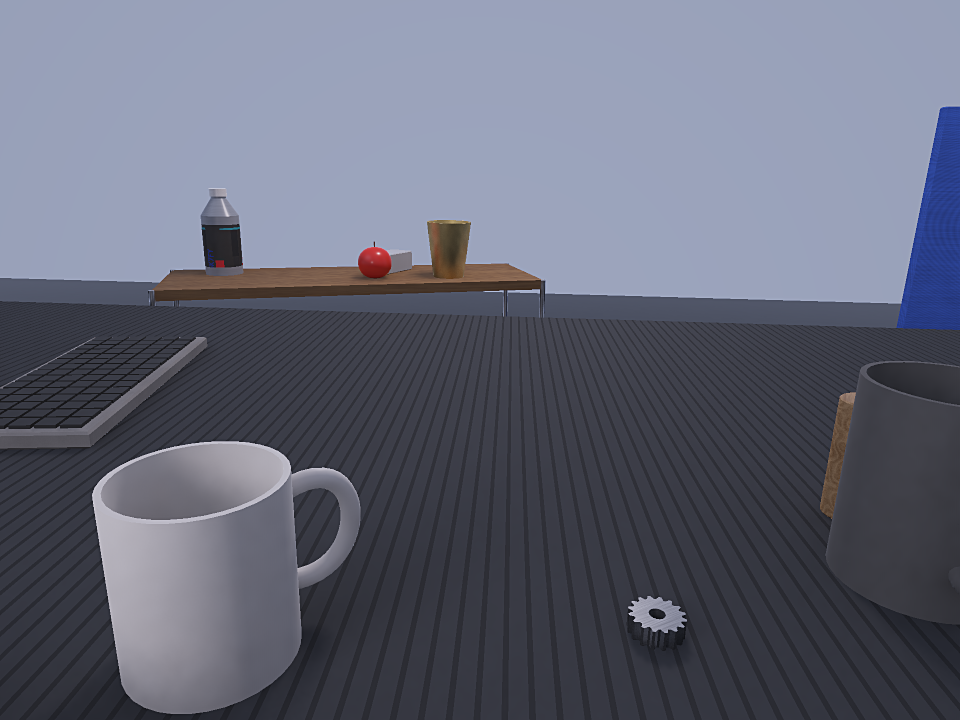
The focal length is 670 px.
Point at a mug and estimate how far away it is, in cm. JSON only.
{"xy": [210, 571], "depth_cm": 25.8}
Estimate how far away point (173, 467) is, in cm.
31.4
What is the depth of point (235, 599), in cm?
26.7
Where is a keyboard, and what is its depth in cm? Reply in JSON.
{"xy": [89, 390], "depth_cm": 59.9}
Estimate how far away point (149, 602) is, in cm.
25.8
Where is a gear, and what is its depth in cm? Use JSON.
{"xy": [656, 623], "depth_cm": 31.7}
